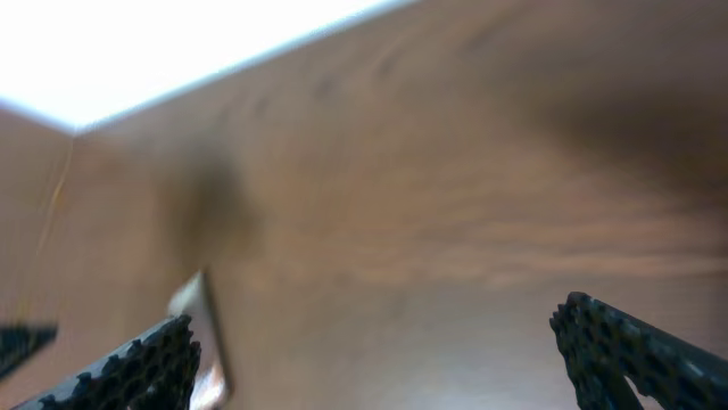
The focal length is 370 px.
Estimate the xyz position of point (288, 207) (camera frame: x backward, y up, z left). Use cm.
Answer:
(-45.9, -0.6, 9.0)

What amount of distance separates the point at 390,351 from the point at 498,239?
14.5 cm

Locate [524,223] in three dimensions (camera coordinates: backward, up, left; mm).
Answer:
(-317, -18, -142)

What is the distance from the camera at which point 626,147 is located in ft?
0.960

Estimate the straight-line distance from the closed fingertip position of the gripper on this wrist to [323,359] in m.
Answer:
0.317

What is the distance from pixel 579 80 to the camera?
323 mm

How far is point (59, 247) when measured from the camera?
0.752 meters

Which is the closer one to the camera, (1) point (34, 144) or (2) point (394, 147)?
(2) point (394, 147)

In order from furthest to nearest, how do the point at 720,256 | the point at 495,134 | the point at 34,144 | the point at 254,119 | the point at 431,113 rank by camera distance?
the point at 34,144 > the point at 254,119 > the point at 431,113 > the point at 495,134 > the point at 720,256

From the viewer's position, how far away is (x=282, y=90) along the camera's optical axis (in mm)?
519

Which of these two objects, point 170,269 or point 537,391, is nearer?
point 537,391

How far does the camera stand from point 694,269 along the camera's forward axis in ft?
0.834

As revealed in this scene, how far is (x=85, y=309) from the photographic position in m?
0.642

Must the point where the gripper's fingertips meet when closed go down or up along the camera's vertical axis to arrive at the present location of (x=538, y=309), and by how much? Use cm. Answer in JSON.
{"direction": "down", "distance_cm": 5.1}

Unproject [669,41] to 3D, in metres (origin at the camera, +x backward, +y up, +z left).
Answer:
(-0.296, 0.131, -0.250)

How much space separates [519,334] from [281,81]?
0.433 meters

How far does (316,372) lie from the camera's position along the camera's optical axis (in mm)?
383

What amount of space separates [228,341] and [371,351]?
0.202 m

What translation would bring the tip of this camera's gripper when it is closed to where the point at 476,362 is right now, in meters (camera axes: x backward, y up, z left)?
(-0.214, -0.099, -0.097)

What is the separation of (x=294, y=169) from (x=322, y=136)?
0.183 feet

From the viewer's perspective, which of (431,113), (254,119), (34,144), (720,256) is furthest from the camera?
(34,144)

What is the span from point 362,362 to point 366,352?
11mm

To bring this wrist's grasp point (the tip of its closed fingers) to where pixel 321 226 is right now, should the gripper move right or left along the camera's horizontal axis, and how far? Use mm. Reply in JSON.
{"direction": "left", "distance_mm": 45}

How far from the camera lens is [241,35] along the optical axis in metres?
0.528

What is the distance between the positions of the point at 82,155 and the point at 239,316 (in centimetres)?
63.0

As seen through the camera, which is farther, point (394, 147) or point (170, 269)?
point (170, 269)

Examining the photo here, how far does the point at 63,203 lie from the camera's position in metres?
0.795
